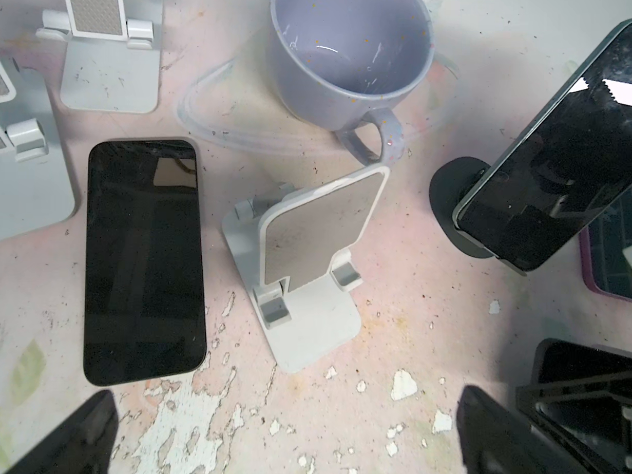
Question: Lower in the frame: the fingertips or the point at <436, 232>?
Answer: The fingertips are lower in the frame.

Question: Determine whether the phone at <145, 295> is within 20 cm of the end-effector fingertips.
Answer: yes

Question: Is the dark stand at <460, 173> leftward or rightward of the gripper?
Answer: The answer is right.

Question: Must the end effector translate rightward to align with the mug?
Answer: yes

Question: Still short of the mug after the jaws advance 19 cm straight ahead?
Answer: yes

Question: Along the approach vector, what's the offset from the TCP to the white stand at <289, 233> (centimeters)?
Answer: The white stand at <289, 233> is 6.8 cm ahead.

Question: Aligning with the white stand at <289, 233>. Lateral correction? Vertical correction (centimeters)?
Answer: The offset is 0.4 cm to the right and 0.9 cm up.

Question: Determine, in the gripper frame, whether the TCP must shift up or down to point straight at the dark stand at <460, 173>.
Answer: In the tool frame, the vertical direction toward the dark stand at <460, 173> is down.

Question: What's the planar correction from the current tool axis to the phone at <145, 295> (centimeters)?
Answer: The in-plane displacement from the gripper axis to the phone at <145, 295> amounts to 8.7 cm to the left and 6.2 cm down.

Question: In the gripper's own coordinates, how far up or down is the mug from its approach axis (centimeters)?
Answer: A correction of 6.5 cm up.

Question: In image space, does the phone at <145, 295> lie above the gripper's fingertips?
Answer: Yes.

